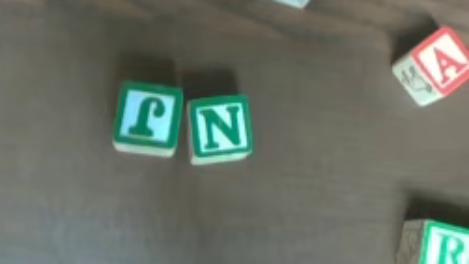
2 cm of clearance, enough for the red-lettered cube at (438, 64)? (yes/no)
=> no
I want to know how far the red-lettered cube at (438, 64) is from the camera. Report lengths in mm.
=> 331
